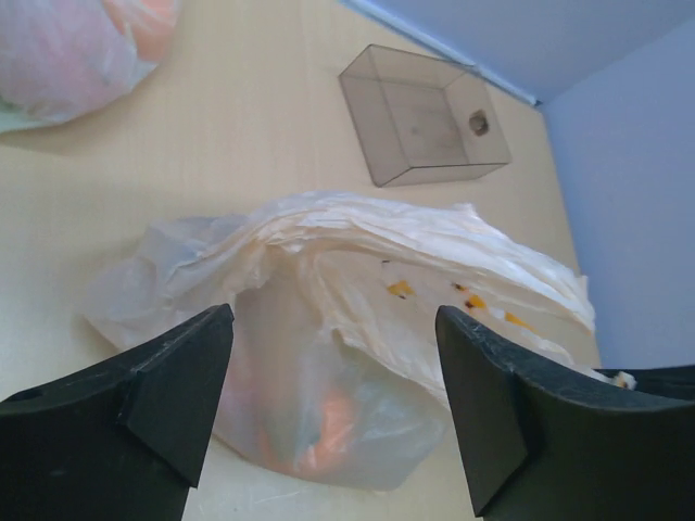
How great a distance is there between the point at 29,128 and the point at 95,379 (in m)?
0.323

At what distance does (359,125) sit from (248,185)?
181 mm

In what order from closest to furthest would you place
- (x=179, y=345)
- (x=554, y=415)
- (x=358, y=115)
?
(x=554, y=415), (x=179, y=345), (x=358, y=115)

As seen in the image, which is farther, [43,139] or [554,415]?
[43,139]

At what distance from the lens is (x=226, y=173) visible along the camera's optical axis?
403 millimetres

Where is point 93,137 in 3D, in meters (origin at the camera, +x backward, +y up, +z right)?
(-0.339, 0.104, -0.207)

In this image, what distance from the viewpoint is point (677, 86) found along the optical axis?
72.5 centimetres

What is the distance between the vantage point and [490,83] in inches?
31.50

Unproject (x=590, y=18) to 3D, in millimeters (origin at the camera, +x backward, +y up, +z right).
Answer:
(-699, 412, 399)

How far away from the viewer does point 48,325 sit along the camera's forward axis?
0.290 meters

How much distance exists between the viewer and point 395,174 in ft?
1.628

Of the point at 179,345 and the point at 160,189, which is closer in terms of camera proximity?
the point at 179,345

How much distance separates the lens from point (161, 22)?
32.9cm

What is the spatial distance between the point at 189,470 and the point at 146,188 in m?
0.304

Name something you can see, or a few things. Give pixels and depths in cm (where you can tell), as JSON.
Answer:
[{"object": "bag", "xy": [369, 271]}, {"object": "box", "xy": [422, 114], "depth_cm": 62.3}]

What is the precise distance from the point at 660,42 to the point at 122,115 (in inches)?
34.93

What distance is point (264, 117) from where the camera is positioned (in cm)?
44.7

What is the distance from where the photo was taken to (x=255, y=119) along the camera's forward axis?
440 millimetres
